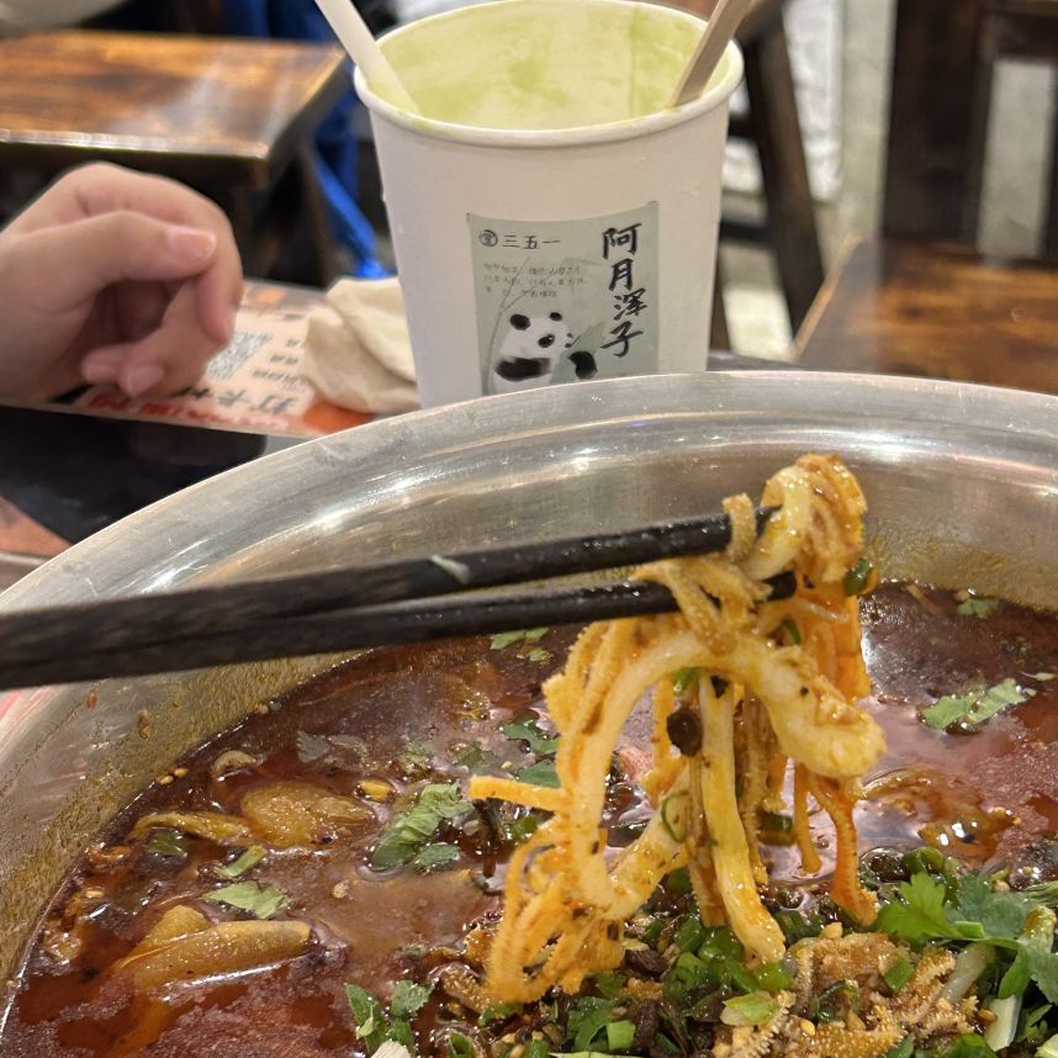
The folded napkin at (361, 348) and the white paper cup at (551, 194) sit about 120 mm from each other.
For the folded napkin at (361, 348) versus the white paper cup at (551, 194), the deeper object is the folded napkin.
The distance separating pixel (762, 629) and pixel (168, 882) is roughly 158 mm.
In this image, the depth of pixel (762, 629) is roughly 560 mm.
Seen from the camera, pixel (921, 945) lies at a depth of 578 mm.
The distance from the camera to pixel (168, 882) is 611 mm.
